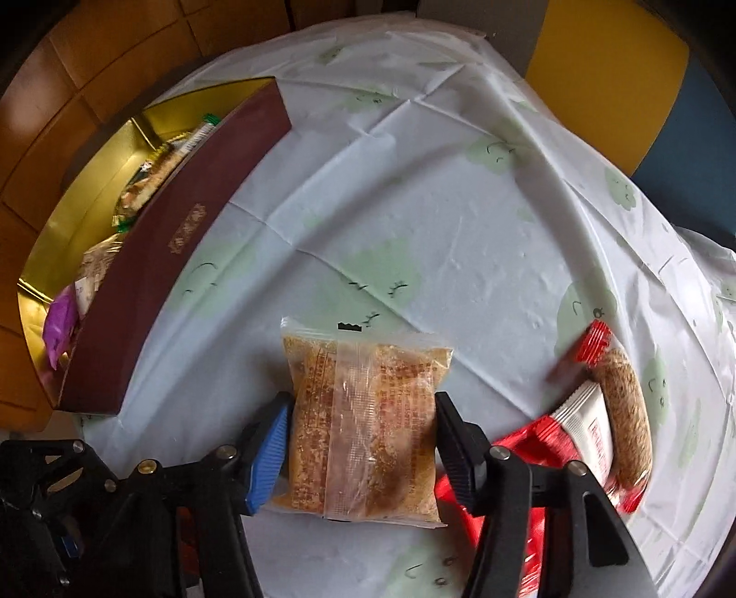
(1) How far into the scene is the point at (361, 309), counting from the camera? In m, please.
Solution: 0.139
(2) How far into the scene is the point at (245, 362), counting from the camera? In m, please.
Solution: 0.135
(3) How far into the scene is the maroon box at pixel (184, 249), counting from the camera? In m, please.
Solution: 0.152
(4) How far into the scene is the point at (186, 206), counting from the camera? In m, please.
Solution: 0.138
(5) How far into the scene is the point at (198, 289), counting from the camera? In m, please.
Solution: 0.153
